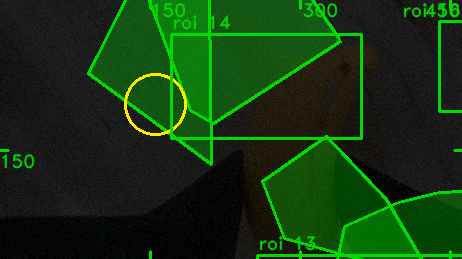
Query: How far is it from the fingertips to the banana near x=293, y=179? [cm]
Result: 2.8 centimetres
